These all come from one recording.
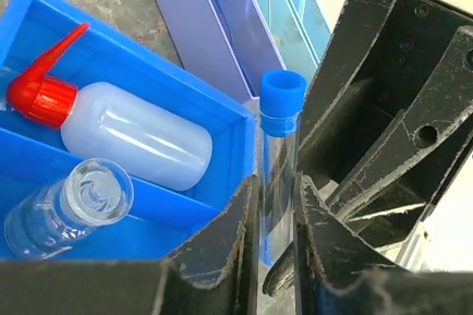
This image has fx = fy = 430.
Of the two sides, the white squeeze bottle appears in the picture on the left.
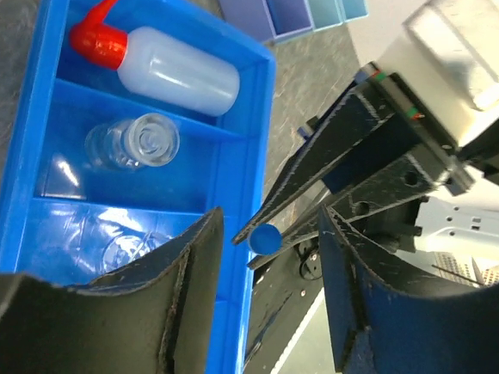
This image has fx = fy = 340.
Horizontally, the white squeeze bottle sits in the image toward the left.
